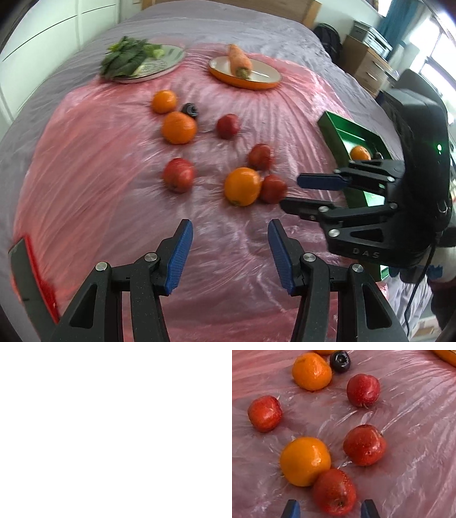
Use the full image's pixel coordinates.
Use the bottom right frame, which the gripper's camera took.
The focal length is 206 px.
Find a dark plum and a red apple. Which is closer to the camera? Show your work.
Dark plum: at (340, 361), depth ≈ 22.1 cm
Red apple: at (335, 492), depth ≈ 13.9 cm
Comparison: 13.9 < 22.1
Answer: red apple
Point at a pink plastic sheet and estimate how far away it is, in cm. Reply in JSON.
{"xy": [453, 435], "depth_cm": 15.9}
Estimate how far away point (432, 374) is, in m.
0.208
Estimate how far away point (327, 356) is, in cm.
24.8
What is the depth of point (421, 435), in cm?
16.5
